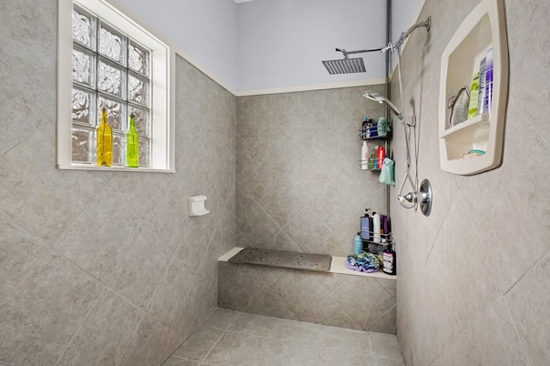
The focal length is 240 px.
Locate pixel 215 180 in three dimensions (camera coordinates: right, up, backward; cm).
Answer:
(-52, 2, -213)

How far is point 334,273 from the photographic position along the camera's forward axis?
1.90 m

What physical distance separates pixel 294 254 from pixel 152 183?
140cm

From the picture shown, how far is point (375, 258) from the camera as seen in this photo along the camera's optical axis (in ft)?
6.50

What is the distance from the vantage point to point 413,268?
1305 mm

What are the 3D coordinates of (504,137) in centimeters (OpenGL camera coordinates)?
(54, 11, -56)

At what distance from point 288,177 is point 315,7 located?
1.64m

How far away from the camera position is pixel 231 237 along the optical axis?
96.2 inches

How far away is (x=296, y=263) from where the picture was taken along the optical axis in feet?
6.76

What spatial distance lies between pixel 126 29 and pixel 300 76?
4.80ft

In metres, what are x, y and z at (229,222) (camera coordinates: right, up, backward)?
(-0.44, -0.39, -2.40)

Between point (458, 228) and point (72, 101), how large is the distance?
5.28 feet

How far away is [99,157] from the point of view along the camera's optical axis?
1185 mm

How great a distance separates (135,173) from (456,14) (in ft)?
5.13

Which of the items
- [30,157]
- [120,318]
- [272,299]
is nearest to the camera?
[30,157]

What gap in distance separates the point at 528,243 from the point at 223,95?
2.22m

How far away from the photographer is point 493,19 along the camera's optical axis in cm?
58

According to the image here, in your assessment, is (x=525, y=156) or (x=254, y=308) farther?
(x=254, y=308)

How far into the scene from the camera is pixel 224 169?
228 centimetres

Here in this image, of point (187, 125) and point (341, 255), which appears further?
point (341, 255)

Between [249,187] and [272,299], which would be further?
[249,187]

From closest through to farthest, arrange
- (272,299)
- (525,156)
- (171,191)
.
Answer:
1. (525,156)
2. (171,191)
3. (272,299)

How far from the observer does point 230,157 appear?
240 centimetres
